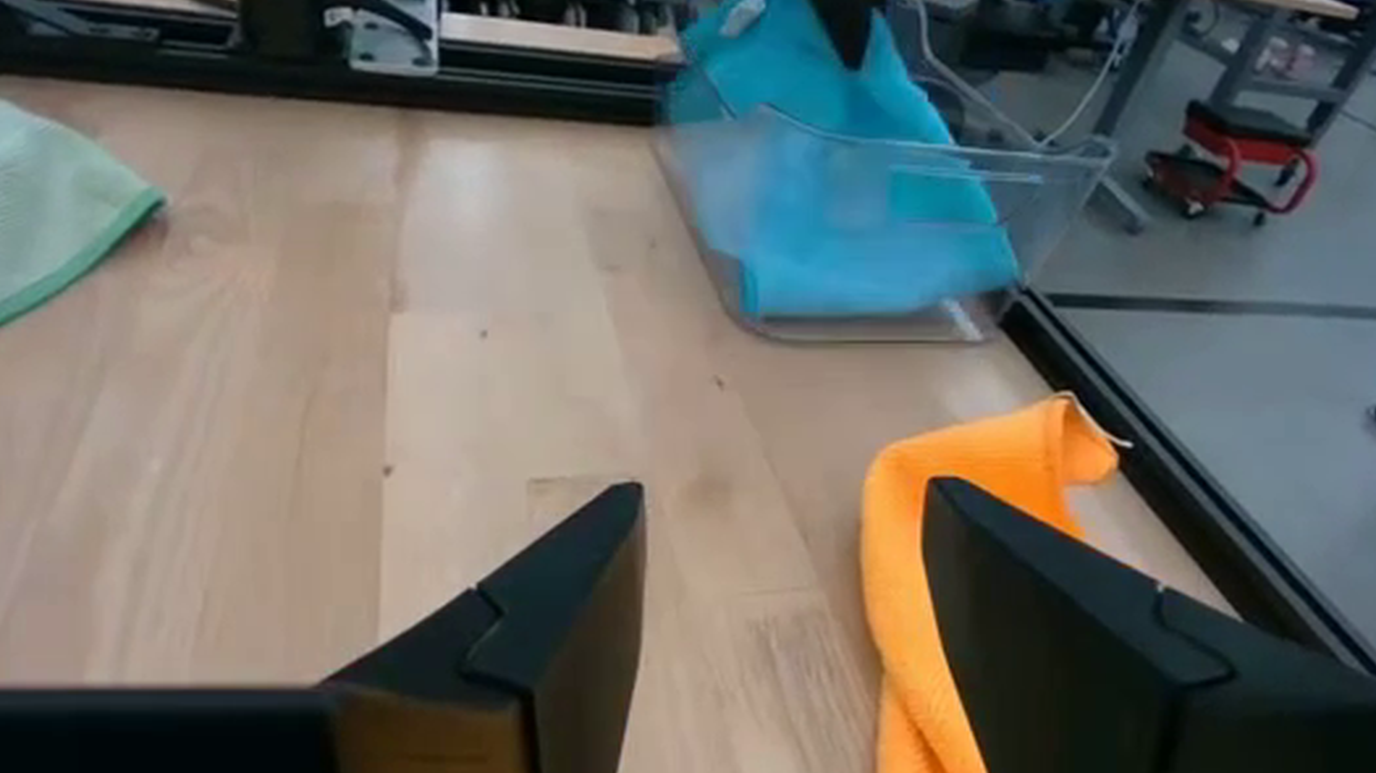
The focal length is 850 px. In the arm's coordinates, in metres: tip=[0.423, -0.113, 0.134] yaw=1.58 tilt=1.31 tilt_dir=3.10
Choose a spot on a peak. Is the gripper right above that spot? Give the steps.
Peak: at (761, 24)
Spot straight below the gripper: below the image
Offset right in the image ≈ 0.022 m
Offset up in the image ≈ 0.364 m
Image right, in the arm's axes = (cos(yaw), sin(yaw)) = (cos(1.58), sin(1.58)) = (-0.009, 1.000)
Image up, in the arm's axes = (-sin(yaw), cos(yaw)) = (-1.000, -0.009)
Move = offset right * image right + offset up * image up = 0.022 * (-0.009, 1.000) + 0.364 * (-1.000, -0.009) = (-0.364, 0.019) m
Target = tip + move = (0.423, -0.113) + (-0.364, 0.019) = (0.059, -0.094) m
Distance to move = sqrt((-0.364)^2 + 0.019^2) = 0.364 m
Lined up (within 0.02 m)? 0.364 >= 0.02, so no
